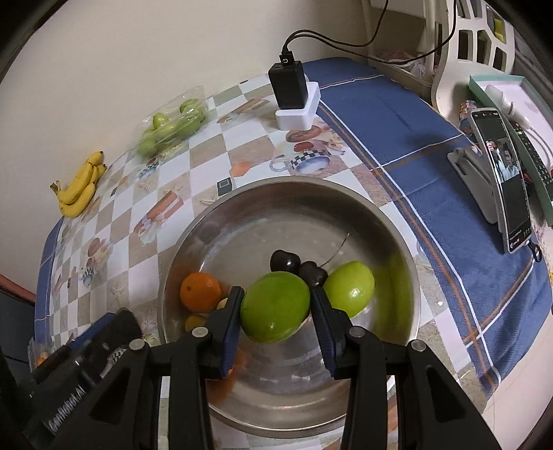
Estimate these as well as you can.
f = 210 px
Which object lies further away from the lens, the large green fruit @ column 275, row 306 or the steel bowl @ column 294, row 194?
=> steel bowl
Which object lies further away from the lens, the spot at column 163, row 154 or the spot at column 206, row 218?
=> spot at column 163, row 154
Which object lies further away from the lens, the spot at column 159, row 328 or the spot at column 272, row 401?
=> spot at column 159, row 328
